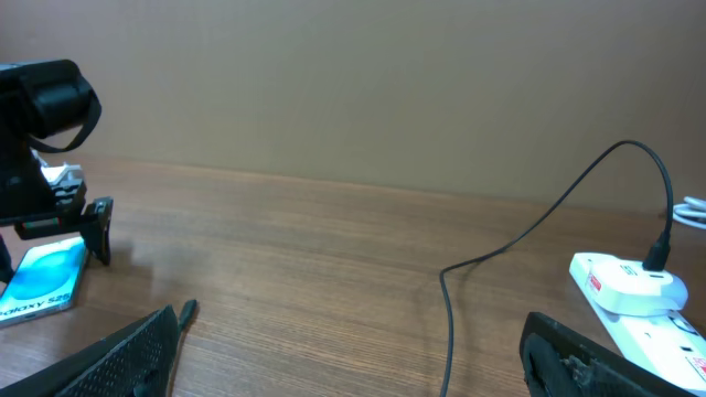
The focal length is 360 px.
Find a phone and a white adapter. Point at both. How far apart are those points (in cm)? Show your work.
Phone: at (40, 291), depth ≈ 37.5 cm
White adapter: at (635, 299), depth ≈ 30.5 cm
Difference across the image ≈ 57.4 cm
Depth difference = 37.5 − 30.5 = 7.0 cm
Straight-line distance = √(difference across the image² + depth difference²) = √(57.4² + 7.0²) = 57.8 cm
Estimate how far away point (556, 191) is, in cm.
57.1
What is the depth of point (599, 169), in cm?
54.0
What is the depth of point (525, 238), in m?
0.48
